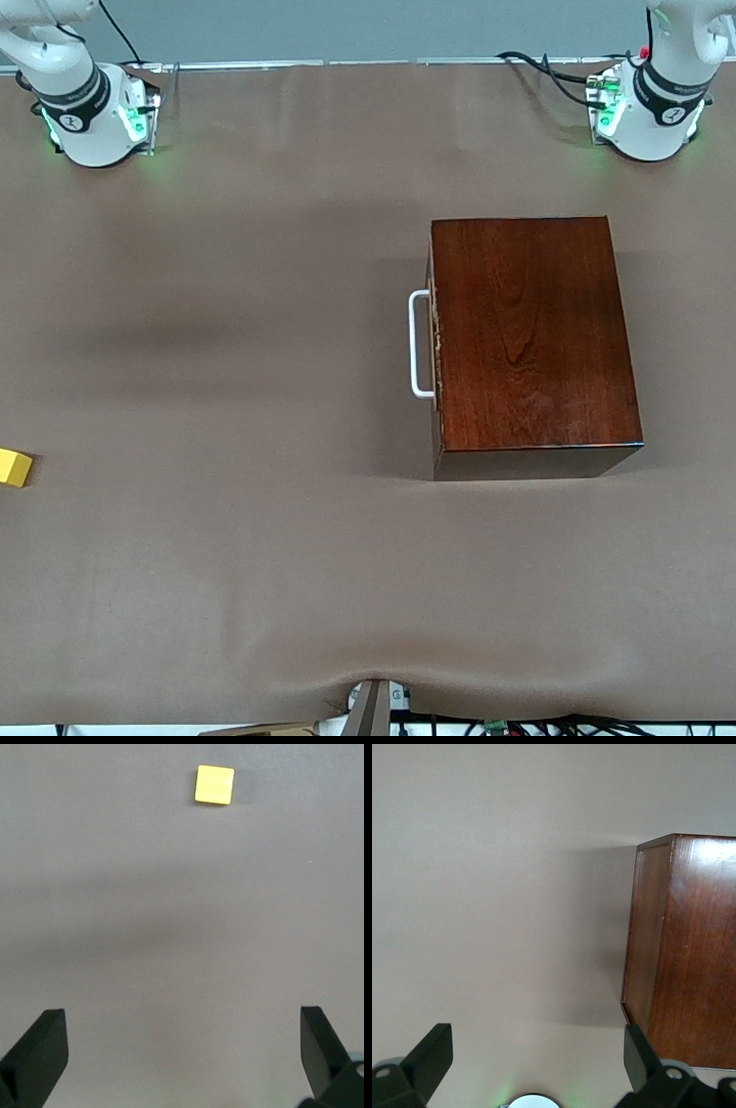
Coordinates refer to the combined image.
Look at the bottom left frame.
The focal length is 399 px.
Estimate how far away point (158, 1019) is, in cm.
66.0
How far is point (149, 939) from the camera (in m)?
0.638
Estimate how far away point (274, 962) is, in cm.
64.3
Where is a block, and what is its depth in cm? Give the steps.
Position in the image: (215, 784)
Opposite edges: (211, 804), (215, 765)
Apparent size = √((215 − 211)² + (804 − 765)²) = 39 px
Physical size ≈ 5.4 cm
Distance = focal length × physical size ÷ apparent size = 399 × 5.4 ÷ 39 = 55.2 cm
